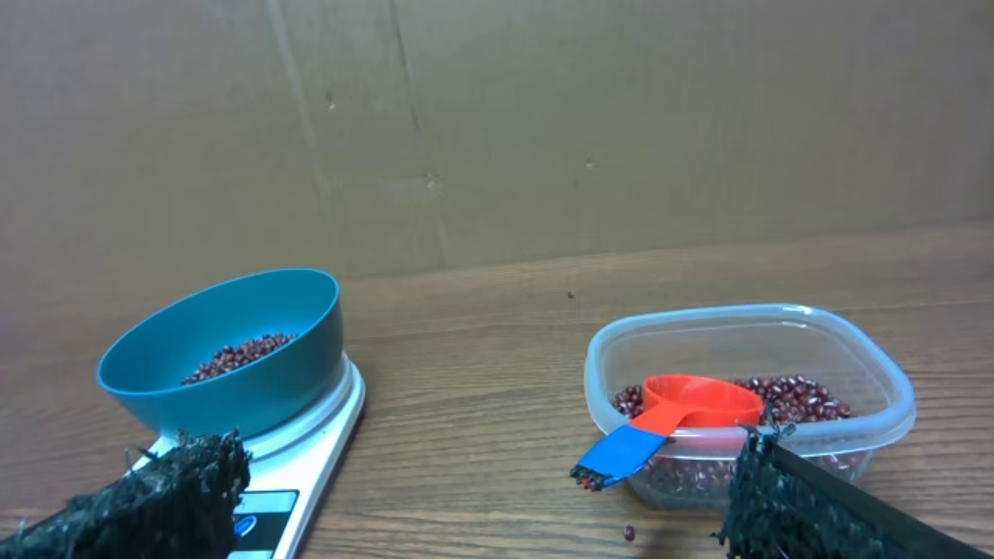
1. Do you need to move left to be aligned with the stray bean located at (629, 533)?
no
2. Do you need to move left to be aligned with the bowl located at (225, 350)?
yes
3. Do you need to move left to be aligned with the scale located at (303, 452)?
yes
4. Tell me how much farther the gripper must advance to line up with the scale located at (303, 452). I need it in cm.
19.2 centimeters or so.
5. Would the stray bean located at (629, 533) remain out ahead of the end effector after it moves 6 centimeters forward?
yes
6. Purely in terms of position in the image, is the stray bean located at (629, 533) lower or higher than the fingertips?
The stray bean located at (629, 533) is lower in the image.
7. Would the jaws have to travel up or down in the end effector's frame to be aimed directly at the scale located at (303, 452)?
Move the gripper down.
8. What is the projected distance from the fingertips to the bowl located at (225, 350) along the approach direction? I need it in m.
0.293 meters forward.
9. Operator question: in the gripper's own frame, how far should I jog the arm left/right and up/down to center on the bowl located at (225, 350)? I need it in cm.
Move 23.2 centimeters left and 16.5 centimeters down.
